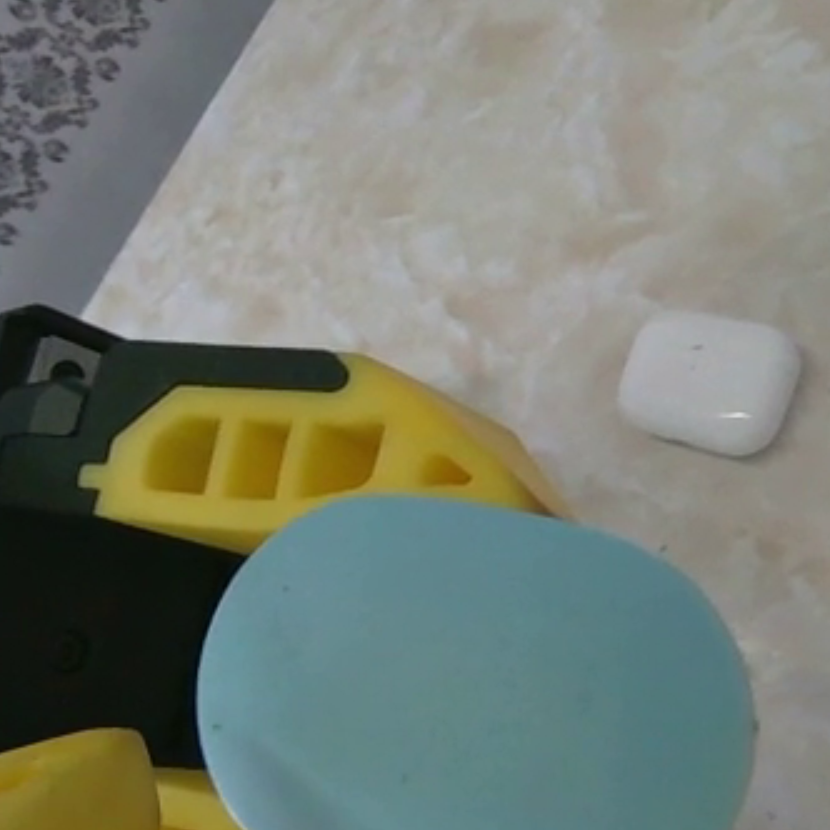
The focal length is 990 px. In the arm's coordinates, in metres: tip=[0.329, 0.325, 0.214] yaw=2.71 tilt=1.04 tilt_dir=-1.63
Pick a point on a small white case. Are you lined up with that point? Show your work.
Small white case: pixel (711, 386)
Spot straight below the gripper: (569, 779)
Offset right in the picture ≈ -0.054 m, after correcting for the viewing angle (in raw pixels, the point is right of the landing spot)
Offset up in the picture ≈ 0.141 m
Picture right, in the arm's axes = (cos(yaw), sin(yaw)) = (cos(2.71), sin(2.71)) = (-0.908, 0.418)
Picture up, in the arm's axes = (-sin(yaw), cos(yaw)) = (-0.418, -0.908)
Move = offset right · picture right + offset up · picture up = -0.054 · (-0.908, 0.418) + 0.141 · (-0.418, -0.908) = (-0.010, -0.151) m
New position = tip + move = (0.329, 0.325) + (-0.010, -0.151) = (0.319, 0.174) m
Distance to move = √((-0.010)² + (-0.151)²) = 0.151 m
Lined up (within 0.02 m)? 0.151 ≥ 0.02, so no
